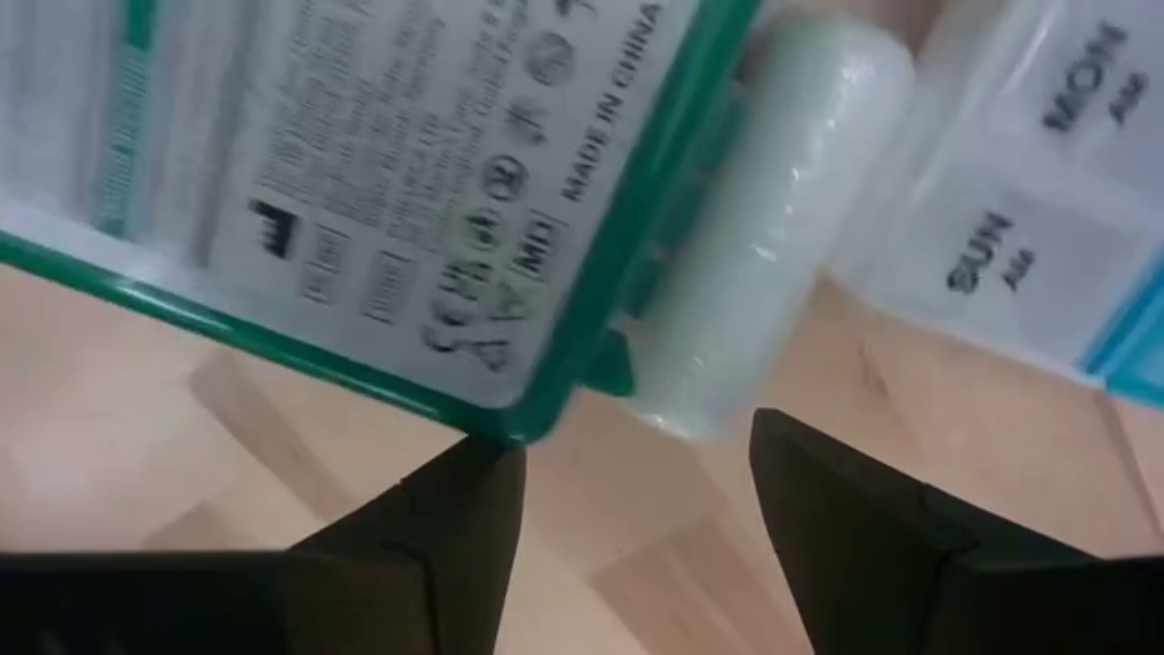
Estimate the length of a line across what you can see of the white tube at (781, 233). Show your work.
Actual size ≈ 2.2 cm
Edge pixels: (704, 197), (826, 254)
Size in pixels = sqrt((826 - 704)^2 + (254 - 197)^2) = 135 px
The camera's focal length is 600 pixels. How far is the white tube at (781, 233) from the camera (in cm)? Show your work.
Depth = focal length * actual size / size in pixels = 600 * 2.2 / 135 = 9.8 cm
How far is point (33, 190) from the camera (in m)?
0.07
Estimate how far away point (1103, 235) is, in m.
0.10
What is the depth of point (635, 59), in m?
0.07
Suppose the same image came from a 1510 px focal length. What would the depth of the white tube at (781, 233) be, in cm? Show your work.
Depth = focal length * actual size / size in pixels = 1510 * 2.2 / 135 = 24.6 cm
